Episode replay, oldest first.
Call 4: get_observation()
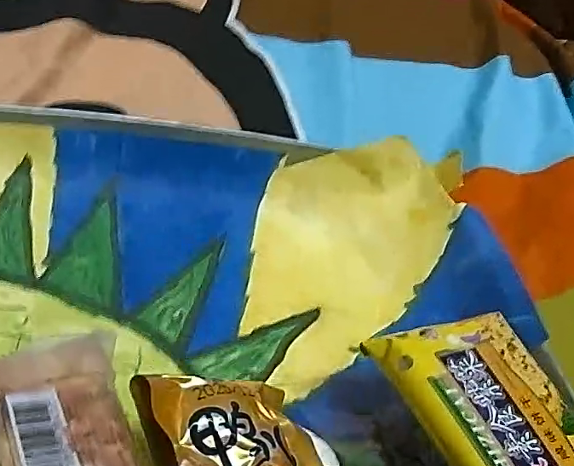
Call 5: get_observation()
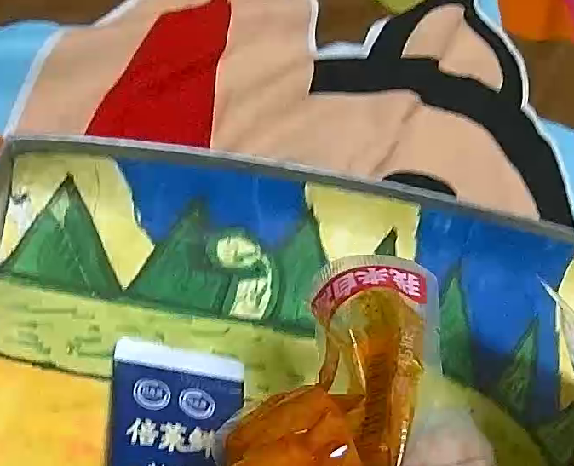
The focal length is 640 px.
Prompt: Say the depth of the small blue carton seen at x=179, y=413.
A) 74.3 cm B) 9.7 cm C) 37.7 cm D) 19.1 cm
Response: D)

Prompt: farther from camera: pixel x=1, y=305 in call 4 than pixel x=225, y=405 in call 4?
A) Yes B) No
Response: A)

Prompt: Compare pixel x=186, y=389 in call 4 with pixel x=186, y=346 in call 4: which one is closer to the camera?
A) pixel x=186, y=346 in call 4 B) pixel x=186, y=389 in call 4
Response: B)

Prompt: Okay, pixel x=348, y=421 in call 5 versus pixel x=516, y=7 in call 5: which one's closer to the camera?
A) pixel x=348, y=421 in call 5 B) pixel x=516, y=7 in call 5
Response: A)

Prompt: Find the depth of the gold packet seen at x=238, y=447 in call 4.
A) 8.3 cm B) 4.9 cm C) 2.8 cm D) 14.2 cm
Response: D)

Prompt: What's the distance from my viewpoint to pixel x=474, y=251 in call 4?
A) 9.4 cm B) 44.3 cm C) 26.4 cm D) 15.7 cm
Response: C)

